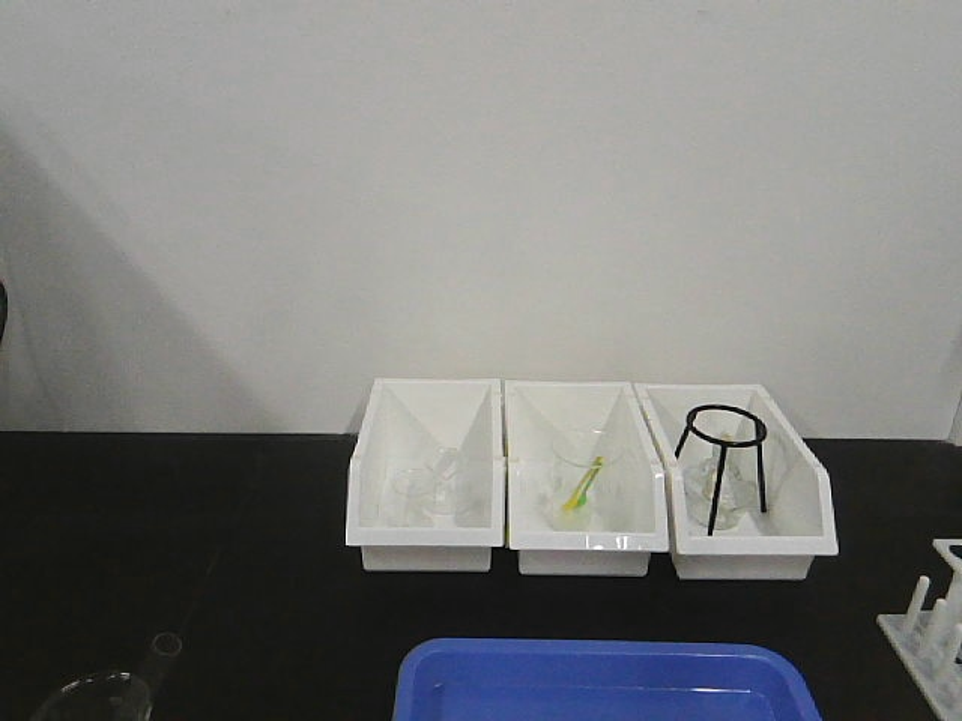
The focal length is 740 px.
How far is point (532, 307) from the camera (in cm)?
92.5
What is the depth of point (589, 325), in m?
0.933
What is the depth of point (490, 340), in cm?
94.5
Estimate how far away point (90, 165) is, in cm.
86.2
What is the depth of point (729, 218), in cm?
88.1
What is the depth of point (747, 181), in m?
0.866
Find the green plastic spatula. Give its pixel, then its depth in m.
(580, 496), 0.827 m
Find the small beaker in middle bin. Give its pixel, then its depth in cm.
(573, 451), 91.1 cm
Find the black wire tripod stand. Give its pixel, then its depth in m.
(695, 412), 0.895 m
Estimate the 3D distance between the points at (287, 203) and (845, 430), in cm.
78.0
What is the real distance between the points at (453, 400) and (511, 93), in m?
0.362
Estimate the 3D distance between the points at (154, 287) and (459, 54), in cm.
47.1
